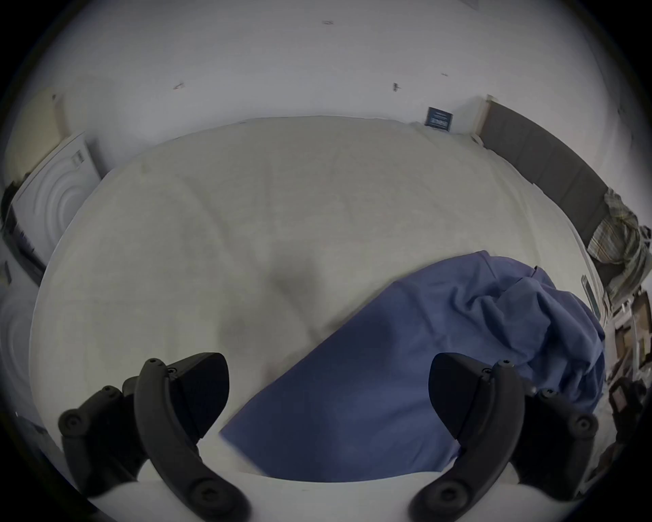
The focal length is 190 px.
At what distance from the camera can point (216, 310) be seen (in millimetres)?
167

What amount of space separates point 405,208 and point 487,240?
0.518ft

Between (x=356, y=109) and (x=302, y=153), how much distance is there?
61.4 cm

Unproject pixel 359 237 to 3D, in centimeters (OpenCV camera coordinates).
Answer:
(4.0, -2.9, 23.1)

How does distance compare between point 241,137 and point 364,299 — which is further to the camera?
point 241,137

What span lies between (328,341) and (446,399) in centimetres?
10.9

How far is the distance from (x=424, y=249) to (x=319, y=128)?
0.499 meters

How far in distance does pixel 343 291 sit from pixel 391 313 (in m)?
0.051

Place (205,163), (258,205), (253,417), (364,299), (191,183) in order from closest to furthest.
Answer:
1. (253,417)
2. (364,299)
3. (258,205)
4. (191,183)
5. (205,163)

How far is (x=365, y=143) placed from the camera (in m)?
0.437

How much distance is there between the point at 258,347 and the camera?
152 mm

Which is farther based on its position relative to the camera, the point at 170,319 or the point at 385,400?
the point at 170,319

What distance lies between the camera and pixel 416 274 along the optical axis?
0.197 m

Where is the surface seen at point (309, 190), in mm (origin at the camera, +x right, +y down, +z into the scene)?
(-26, -109, 283)

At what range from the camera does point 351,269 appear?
20.4cm

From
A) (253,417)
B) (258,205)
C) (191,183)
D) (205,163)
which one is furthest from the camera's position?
(205,163)

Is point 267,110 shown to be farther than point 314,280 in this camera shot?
Yes

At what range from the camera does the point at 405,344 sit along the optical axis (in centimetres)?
15.2

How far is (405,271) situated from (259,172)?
29.2 centimetres

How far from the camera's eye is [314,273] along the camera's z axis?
0.199 metres

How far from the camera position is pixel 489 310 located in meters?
0.167

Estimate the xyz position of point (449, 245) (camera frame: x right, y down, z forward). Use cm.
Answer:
(17.3, -2.3, 23.6)

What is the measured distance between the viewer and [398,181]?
0.321 m
